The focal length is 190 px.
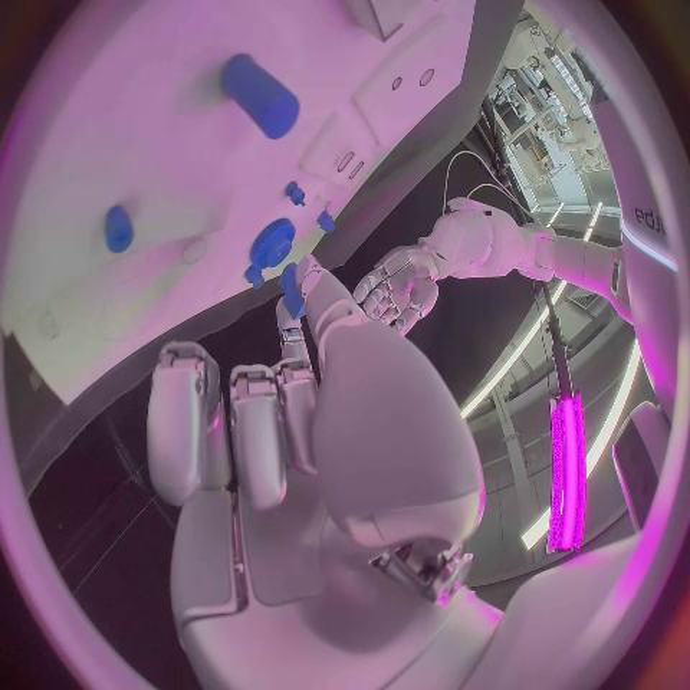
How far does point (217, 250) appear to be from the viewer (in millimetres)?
149

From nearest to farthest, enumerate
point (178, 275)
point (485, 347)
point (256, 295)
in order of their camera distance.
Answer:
point (178, 275)
point (256, 295)
point (485, 347)

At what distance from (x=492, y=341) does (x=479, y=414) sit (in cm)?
190.2

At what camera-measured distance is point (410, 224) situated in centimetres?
70.1

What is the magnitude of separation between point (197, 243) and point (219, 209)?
3.7 cm

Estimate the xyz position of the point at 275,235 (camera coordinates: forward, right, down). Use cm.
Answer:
(19.2, -6.8, -9.6)

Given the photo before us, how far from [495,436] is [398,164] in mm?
2997

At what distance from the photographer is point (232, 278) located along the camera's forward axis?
0.683 feet

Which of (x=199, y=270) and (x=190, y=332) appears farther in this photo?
(x=190, y=332)

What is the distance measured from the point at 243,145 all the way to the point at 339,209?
241mm

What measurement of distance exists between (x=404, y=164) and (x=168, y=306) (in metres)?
0.437

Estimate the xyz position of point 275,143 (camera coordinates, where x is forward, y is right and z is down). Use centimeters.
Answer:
(10.4, -4.4, -11.4)

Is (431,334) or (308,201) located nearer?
(308,201)

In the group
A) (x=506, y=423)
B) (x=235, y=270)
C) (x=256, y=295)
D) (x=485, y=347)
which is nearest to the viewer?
(x=235, y=270)

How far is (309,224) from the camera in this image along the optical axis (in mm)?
265

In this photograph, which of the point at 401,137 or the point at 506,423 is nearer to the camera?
the point at 401,137

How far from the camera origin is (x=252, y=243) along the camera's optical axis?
18.9 centimetres

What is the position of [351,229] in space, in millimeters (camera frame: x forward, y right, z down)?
(456, 34, -234)

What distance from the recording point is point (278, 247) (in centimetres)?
20.6

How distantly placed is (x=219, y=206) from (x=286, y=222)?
106 millimetres

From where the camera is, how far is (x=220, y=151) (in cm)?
7.2

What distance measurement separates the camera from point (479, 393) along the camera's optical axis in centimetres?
194.1

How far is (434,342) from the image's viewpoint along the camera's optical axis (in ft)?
3.387
